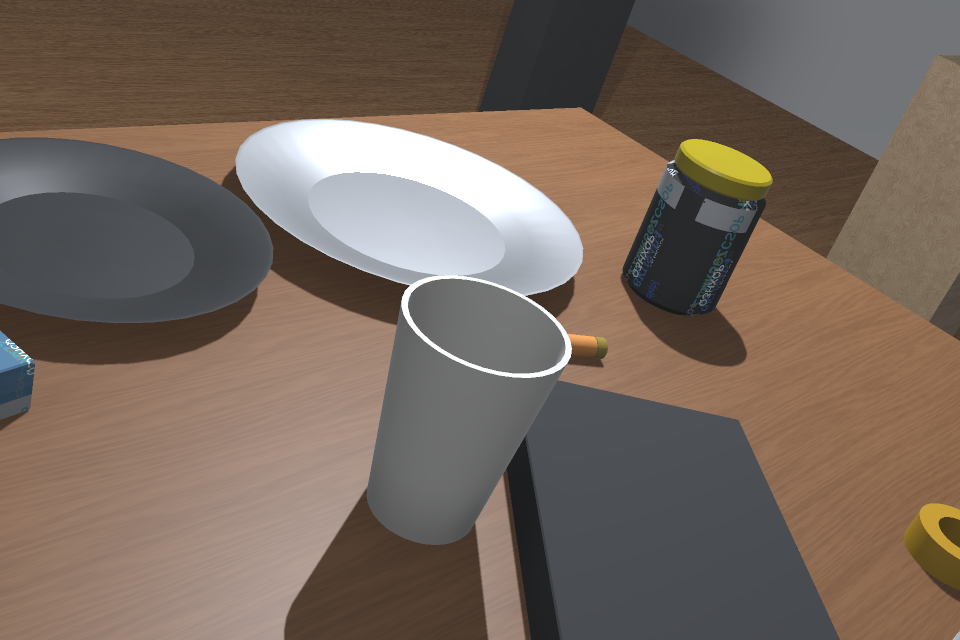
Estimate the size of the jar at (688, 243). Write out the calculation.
Actual size ≈ 13.2 cm
Opposite edges: (659, 308), (732, 149)
Size in pixels = sqrt((732 - 659)^2 + (308 - 149)^2) = 175 px
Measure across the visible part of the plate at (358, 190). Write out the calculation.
Actual size ≈ 26.2 cm
Opposite edges: (238, 150), (579, 264)
Size in pixels = sqrt((579 - 238)^2 + (264 - 150)^2) = 360 px
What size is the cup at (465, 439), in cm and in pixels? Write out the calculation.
Actual size ≈ 12.8 cm
Opposite edges: (446, 543), (494, 283)
Size in pixels = sqrt((494 - 446)^2 + (543 - 283)^2) = 264 px
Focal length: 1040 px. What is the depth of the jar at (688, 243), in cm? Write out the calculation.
Distance from the camera = focal length * actual size / size in pixels = 1040 * 13.2 / 175 = 78.4 cm
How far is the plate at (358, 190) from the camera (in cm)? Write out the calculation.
Distance from the camera = focal length * actual size / size in pixels = 1040 * 26.2 / 360 = 75.7 cm
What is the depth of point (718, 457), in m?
0.59
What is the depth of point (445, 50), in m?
4.16
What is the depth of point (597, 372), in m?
0.69
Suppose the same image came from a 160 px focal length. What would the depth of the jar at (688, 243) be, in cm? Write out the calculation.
Distance from the camera = focal length * actual size / size in pixels = 160 * 13.2 / 175 = 12.1 cm
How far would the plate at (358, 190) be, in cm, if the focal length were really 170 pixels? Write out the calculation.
Distance from the camera = focal length * actual size / size in pixels = 170 * 26.2 / 360 = 12.4 cm
